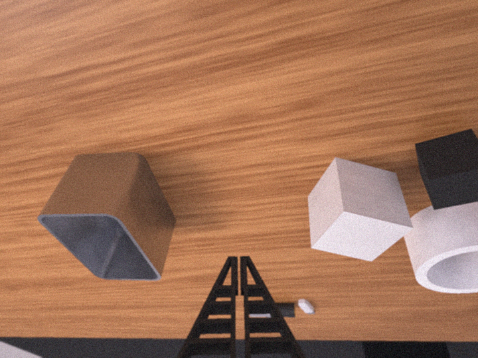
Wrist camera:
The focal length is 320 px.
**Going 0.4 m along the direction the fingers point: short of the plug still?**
No.

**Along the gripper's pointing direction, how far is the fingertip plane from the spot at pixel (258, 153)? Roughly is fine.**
0.14 m.

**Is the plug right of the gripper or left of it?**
Right.

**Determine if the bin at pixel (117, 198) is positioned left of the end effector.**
Yes.

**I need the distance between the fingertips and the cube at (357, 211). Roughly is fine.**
0.13 m.

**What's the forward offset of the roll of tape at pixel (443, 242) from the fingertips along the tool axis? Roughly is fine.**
0.10 m.

